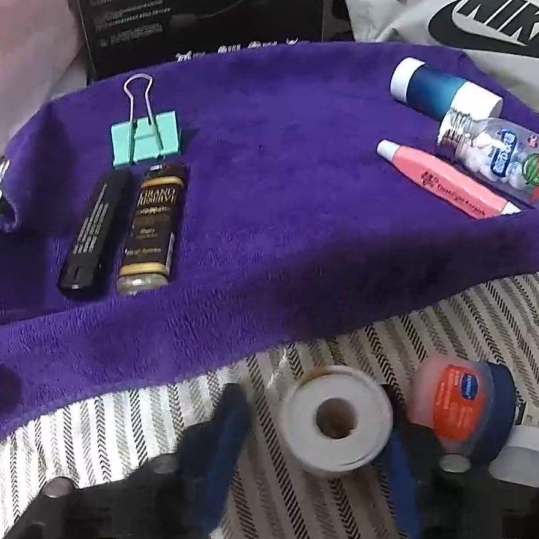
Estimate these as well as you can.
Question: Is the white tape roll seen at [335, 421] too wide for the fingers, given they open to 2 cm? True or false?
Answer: True

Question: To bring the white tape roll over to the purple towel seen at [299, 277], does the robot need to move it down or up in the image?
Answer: Up

